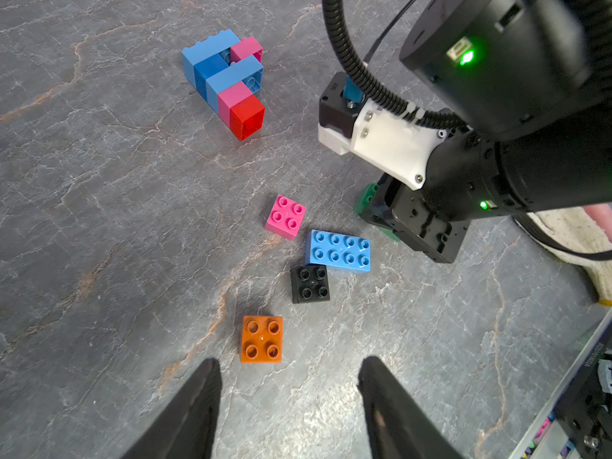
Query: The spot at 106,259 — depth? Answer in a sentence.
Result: The depth is 21.4 centimetres.
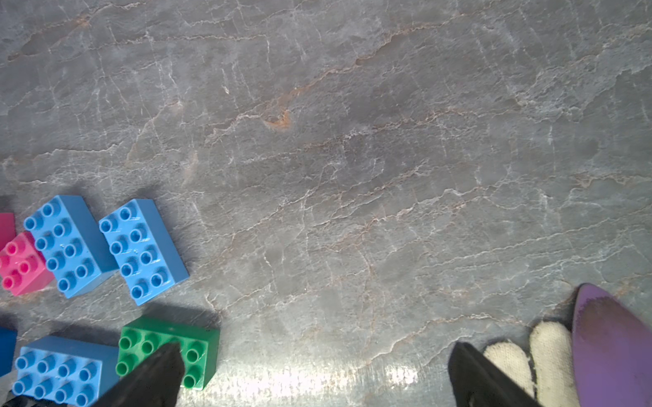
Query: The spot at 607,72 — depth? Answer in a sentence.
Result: The depth is 20.0 centimetres.
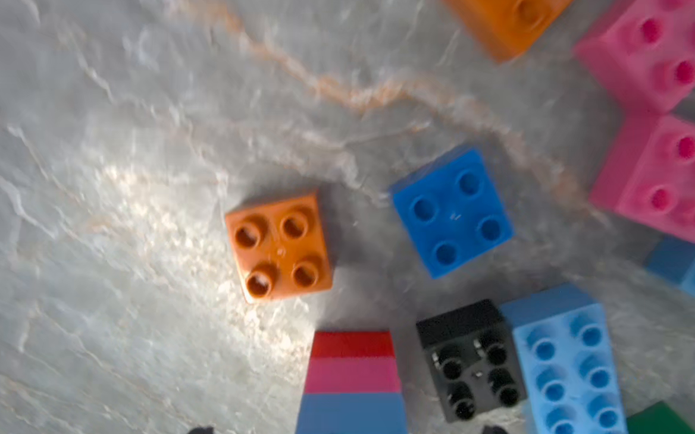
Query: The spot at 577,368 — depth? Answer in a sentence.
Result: The depth is 14.5 centimetres.
